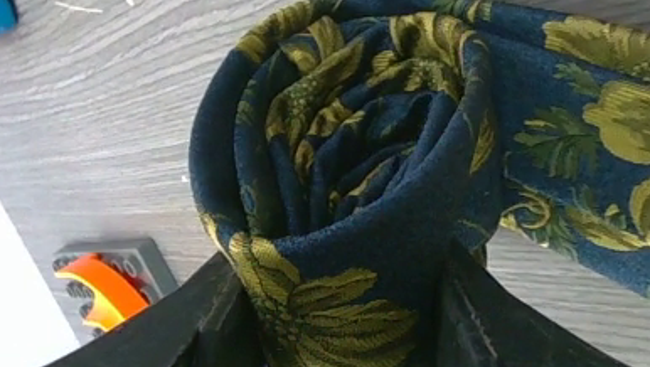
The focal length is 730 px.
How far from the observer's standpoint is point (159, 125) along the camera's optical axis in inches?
11.29

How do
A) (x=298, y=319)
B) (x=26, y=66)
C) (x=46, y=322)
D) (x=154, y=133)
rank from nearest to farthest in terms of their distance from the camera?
(x=298, y=319), (x=154, y=133), (x=26, y=66), (x=46, y=322)

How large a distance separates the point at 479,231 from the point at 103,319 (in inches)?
10.72

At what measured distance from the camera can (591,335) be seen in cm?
17.9

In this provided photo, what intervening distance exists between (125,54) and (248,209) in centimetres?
17.6

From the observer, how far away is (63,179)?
395mm

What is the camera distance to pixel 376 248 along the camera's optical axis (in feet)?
0.37

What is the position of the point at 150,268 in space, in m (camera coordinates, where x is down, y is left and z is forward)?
(0.040, 0.081, 0.345)

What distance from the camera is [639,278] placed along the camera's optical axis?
14.1cm

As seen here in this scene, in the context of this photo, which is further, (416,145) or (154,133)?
(154,133)

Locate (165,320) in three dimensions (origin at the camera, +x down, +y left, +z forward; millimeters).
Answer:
(18, 21, 97)

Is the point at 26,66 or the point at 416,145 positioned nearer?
the point at 416,145

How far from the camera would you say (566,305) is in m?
0.18

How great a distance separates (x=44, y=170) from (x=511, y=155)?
0.33 meters

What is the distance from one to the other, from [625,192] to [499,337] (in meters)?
0.06

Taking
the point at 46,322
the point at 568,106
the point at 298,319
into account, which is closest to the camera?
the point at 298,319

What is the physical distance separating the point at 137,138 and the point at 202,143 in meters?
0.18

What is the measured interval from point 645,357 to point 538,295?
0.096ft

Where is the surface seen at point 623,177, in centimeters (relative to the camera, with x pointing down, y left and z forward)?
(-0.1, -5.6, 13.3)

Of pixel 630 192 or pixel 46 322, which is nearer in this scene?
pixel 630 192

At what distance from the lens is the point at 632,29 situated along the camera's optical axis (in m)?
0.13

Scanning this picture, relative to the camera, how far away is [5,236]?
1.767 ft

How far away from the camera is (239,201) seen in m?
0.12
